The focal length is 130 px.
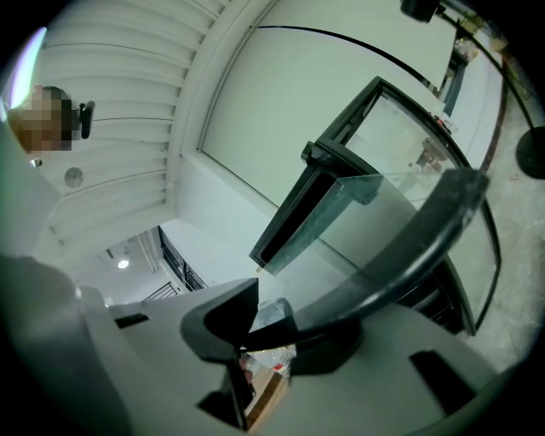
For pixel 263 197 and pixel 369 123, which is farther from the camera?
pixel 263 197

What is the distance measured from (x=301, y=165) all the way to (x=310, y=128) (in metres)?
0.316

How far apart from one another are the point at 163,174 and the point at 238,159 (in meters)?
1.324

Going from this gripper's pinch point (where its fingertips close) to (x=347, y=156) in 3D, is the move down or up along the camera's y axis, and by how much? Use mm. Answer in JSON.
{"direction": "up", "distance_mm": 143}

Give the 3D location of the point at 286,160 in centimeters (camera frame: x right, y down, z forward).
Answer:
(12.7, -46.8, 106.9)

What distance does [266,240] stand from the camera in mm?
362

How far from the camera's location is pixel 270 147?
1.092 meters

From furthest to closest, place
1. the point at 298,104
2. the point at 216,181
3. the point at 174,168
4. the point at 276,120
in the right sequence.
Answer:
the point at 174,168
the point at 216,181
the point at 276,120
the point at 298,104

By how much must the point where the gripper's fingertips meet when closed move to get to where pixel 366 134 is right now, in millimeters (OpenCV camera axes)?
(194, -210, 90)

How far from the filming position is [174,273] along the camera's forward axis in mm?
4533

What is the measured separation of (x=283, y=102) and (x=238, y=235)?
1.353 m

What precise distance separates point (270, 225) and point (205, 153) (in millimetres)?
1626

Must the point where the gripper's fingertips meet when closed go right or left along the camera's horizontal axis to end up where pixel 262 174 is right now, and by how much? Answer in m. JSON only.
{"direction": "left", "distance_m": 0.084}

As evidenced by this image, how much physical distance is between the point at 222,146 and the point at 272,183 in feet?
2.468

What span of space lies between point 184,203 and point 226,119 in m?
1.323

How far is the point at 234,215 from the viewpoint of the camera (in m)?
1.284

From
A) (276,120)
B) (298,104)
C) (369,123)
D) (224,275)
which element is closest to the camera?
(369,123)

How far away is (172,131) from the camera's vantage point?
1.224 meters

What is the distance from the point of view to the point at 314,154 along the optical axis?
220 mm

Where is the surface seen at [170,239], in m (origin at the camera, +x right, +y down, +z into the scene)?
(-2.385, 0.604, 2.542)

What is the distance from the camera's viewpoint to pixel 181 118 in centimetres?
113.6

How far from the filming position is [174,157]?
1.401 m

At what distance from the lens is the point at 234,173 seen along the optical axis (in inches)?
53.45

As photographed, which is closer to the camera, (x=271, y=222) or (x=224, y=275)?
(x=271, y=222)

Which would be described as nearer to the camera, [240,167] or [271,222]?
[271,222]

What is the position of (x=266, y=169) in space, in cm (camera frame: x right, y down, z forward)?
(-4.8, -42.7, 117.5)

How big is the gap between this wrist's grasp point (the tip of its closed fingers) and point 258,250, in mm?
289
